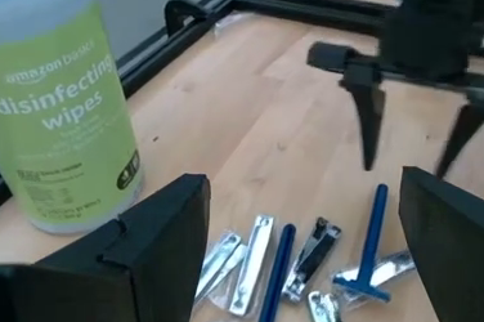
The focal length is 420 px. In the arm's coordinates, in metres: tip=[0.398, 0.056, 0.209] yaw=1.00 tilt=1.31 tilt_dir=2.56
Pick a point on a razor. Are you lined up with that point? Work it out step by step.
Razor: pixel (372, 250)
Spot straight below the gripper: below the image
Gap right in the image ≈ 0.074 m
Gap up in the image ≈ 0.121 m
Image right, in the arm's axes = (cos(yaw), sin(yaw)) = (cos(1.00), sin(1.00)) = (0.540, 0.841)
Image up, in the arm's axes = (-sin(yaw), cos(yaw)) = (-0.841, 0.540)
Move = gap right × image right + gap up × image up = 0.074 × (0.540, 0.841) + 0.121 × (-0.841, 0.540) = (-0.062, 0.128) m
Goal = tip + move = (0.398, 0.056) + (-0.062, 0.128) = (0.336, 0.184) m
Distance to move = √((-0.062)² + 0.128²) = 0.142 m
Lined up (within 0.02 m)? 0.142 ≥ 0.02, so no
